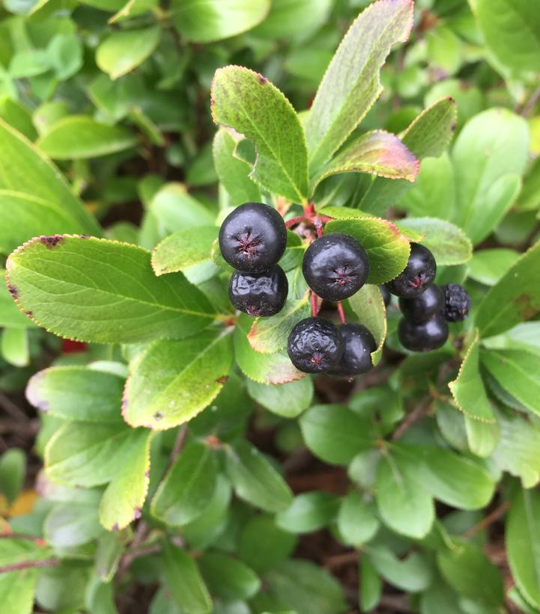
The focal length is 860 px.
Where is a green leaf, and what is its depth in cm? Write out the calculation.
Position in the image: (102, 292)
Edges: (7, 268), (213, 317)
Size in the image = sqrt((213 - 7)^2 + (317 - 268)^2) = 212 px
Real size ≈ 3.2 cm
Depth = focal length * real size / size in the image = 860 * 3.2 / 212 = 13.0 cm
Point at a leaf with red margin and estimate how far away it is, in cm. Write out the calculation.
Position in the image: (372, 158)
Edges: (315, 173), (413, 154)
Size in the image = sqrt((413 - 315)^2 + (173 - 154)^2) = 100 px
Real size ≈ 1.4 cm
Depth = focal length * real size / size in the image = 860 * 1.4 / 100 = 12.0 cm
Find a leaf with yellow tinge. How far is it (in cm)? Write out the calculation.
Position in the image: (177, 379)
Edges: (125, 419), (231, 338)
Size in the image = sqrt((231 - 125)^2 + (419 - 338)^2) = 133 px
Real size ≈ 2.1 cm
Depth = focal length * real size / size in the image = 860 * 2.1 / 133 = 13.6 cm
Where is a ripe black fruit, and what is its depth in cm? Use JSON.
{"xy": [252, 237], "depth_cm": 11.3}
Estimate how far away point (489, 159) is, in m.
0.181
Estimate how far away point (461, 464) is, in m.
0.169
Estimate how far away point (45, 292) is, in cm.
12.7
